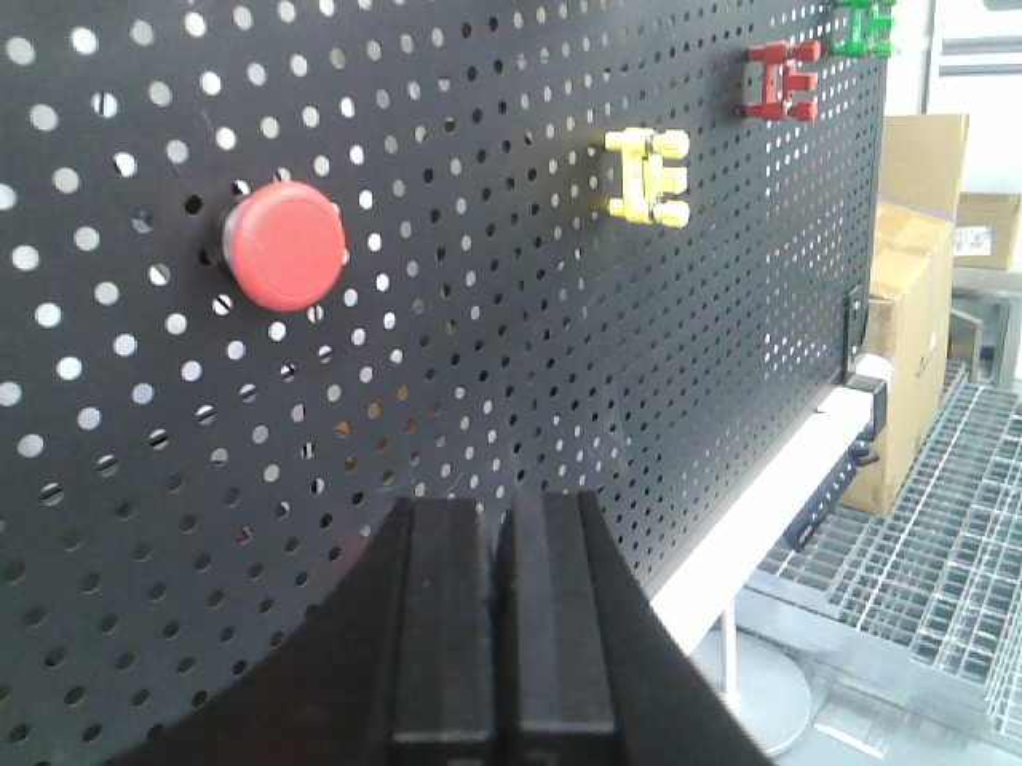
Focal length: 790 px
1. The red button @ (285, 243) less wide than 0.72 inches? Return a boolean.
False
